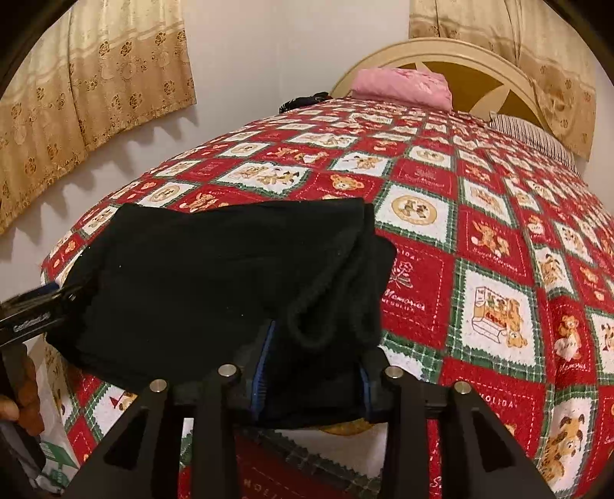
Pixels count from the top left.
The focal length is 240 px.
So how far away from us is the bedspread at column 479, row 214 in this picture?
21.9cm.
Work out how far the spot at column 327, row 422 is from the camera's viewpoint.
9.6cm.
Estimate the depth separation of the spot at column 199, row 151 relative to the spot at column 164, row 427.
41.2cm.
